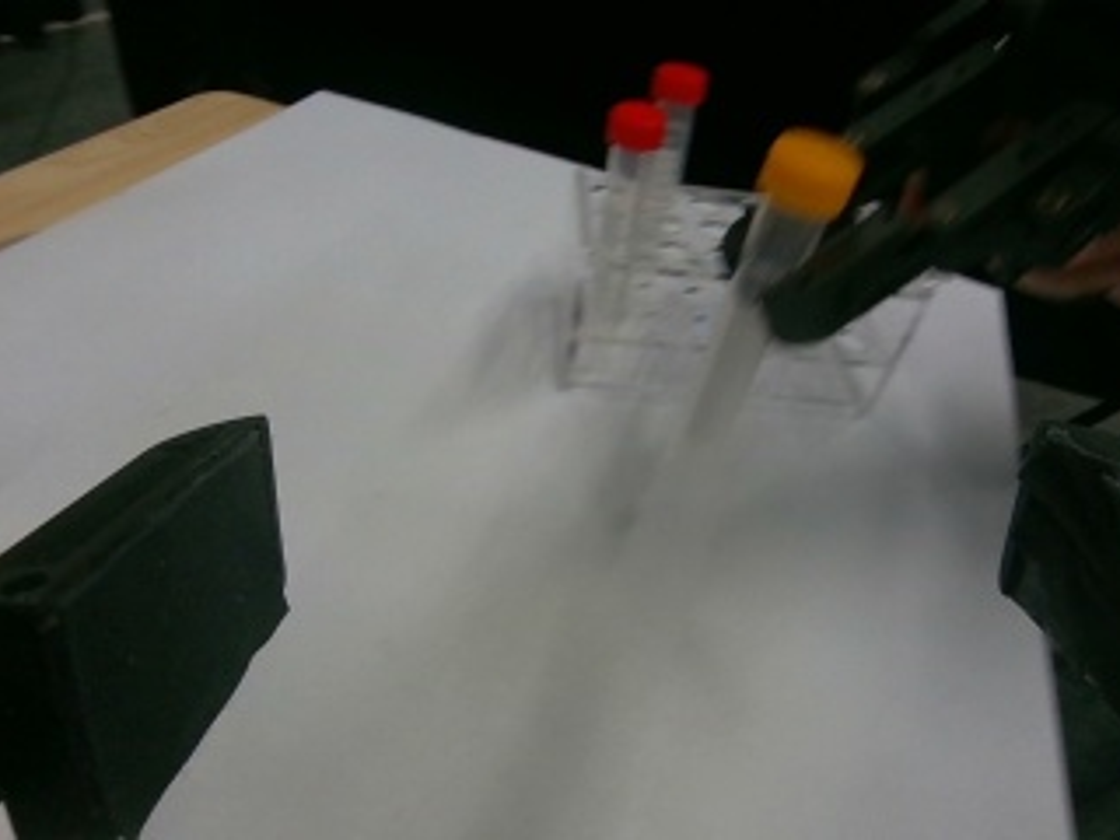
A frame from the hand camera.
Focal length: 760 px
The span of the orange cap located at (813,166) from edge to edge is 20 millimeters.
Between the red cap located at (680,78) and the orange cap located at (813,166), the greater distance from the camera belongs to the red cap.
